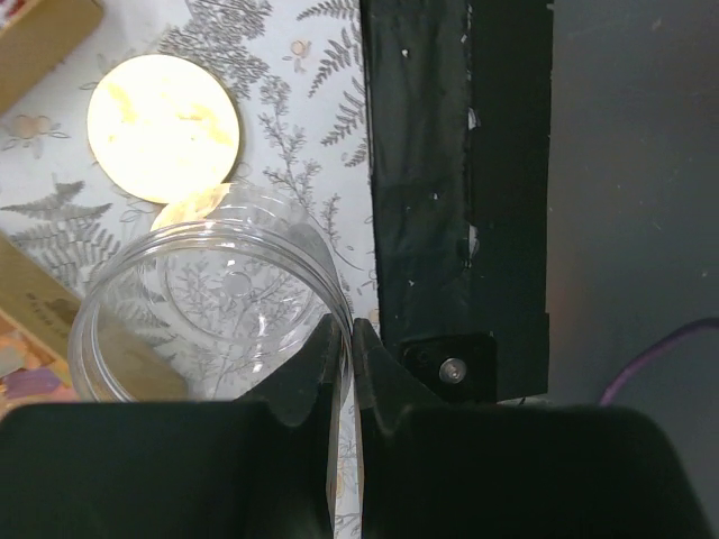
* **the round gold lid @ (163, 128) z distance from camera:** 248 mm.
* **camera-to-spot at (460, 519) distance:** 34 mm.
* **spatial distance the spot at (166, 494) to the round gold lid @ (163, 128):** 257 mm.
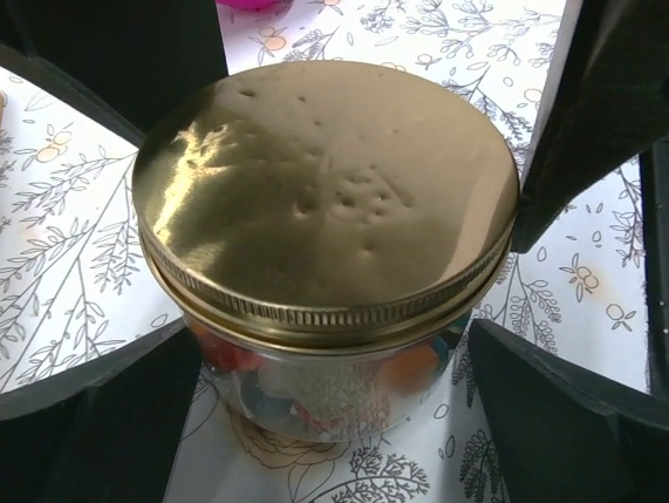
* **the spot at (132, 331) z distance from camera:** 152 mm.
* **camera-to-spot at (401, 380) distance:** 100 mm.
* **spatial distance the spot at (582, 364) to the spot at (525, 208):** 81 mm.
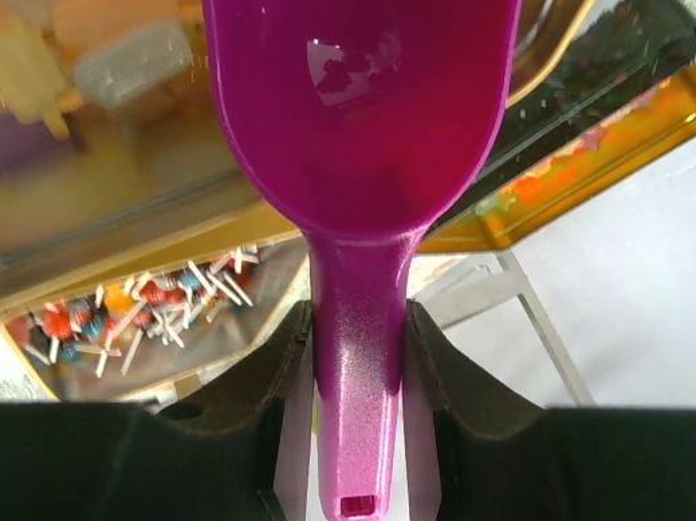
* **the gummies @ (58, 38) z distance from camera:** 123 mm.
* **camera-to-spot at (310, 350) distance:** 111 mm.
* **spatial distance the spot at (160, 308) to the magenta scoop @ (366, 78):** 243 mm.
